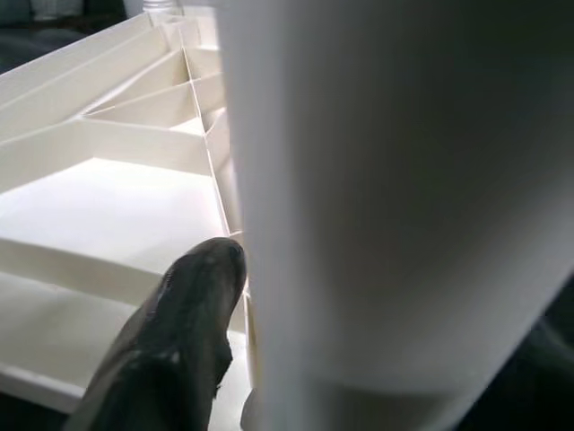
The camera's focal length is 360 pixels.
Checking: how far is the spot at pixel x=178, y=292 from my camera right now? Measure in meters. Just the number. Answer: 0.068
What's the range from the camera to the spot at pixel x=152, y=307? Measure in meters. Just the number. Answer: 0.067
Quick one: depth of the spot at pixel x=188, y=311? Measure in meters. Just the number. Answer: 0.063
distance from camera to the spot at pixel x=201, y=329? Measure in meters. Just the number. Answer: 0.064
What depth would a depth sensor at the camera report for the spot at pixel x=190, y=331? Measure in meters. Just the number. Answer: 0.062
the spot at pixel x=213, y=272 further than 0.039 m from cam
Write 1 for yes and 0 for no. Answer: 1
